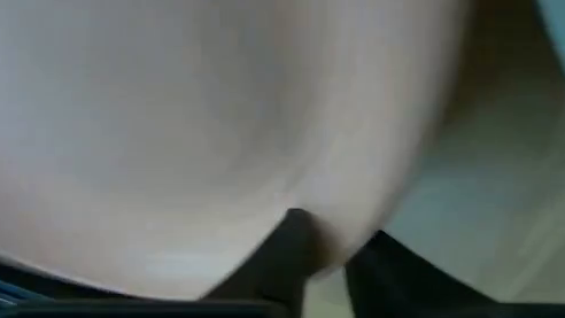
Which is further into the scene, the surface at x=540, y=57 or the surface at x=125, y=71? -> The surface at x=125, y=71
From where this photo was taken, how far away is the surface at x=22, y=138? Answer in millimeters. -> 134 mm
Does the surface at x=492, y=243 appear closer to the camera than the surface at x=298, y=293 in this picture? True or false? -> False
